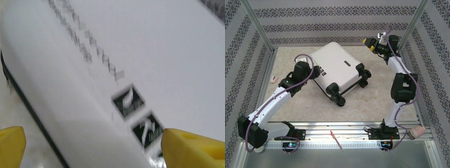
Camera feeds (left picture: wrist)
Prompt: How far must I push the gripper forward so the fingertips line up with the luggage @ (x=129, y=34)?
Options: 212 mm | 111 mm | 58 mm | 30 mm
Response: 111 mm

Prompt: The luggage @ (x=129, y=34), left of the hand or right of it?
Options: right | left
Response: right

